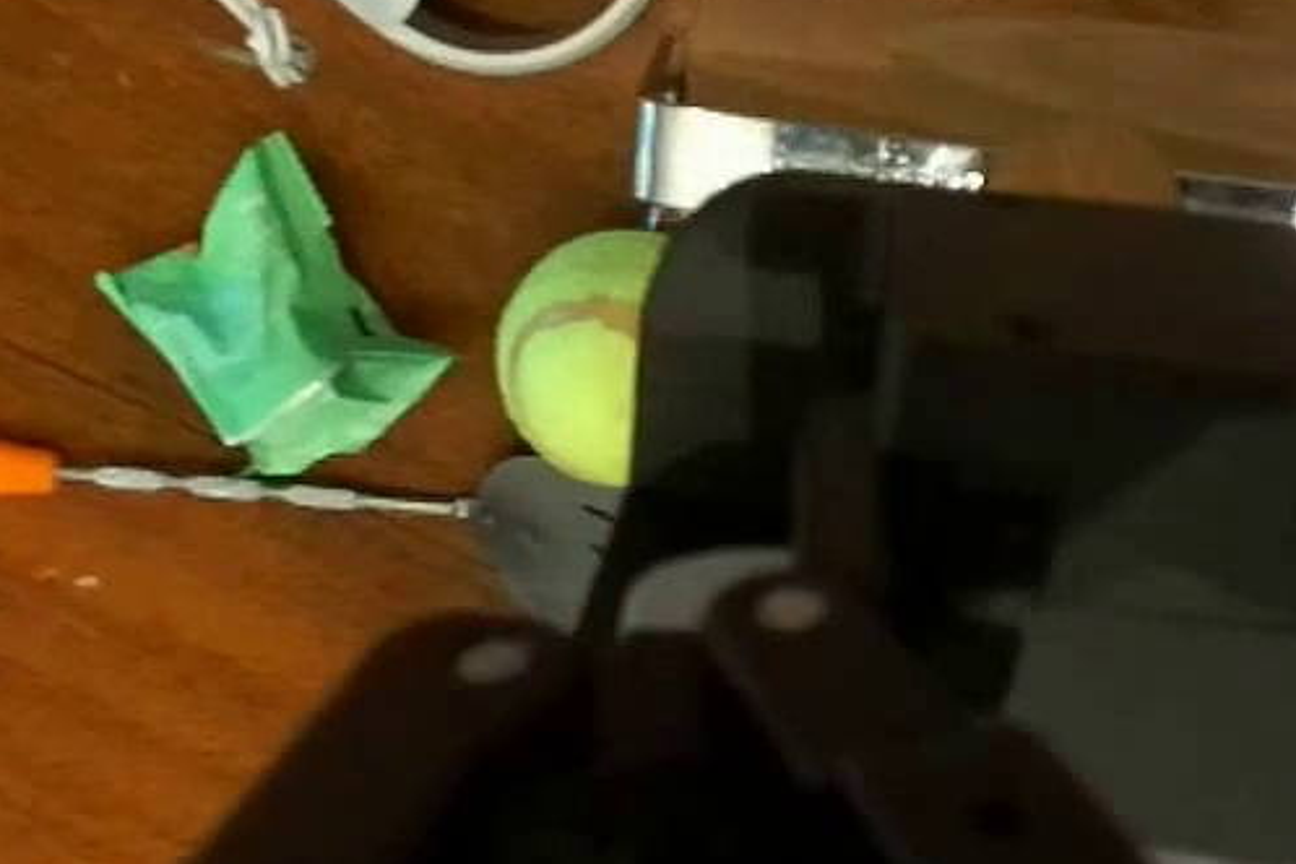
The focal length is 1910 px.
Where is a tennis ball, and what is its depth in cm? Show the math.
Location: (581, 355)
Edge pixels: (552, 464), (588, 233)
Size in the image = sqrt((588 - 552)^2 + (464 - 233)^2) = 234 px
Actual size: about 5.6 cm
Distance from the camera = focal length * actual size / size in the image = 1910 * 5.6 / 234 = 45.7 cm
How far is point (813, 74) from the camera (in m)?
0.28
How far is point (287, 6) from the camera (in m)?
0.49
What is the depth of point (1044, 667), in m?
0.16
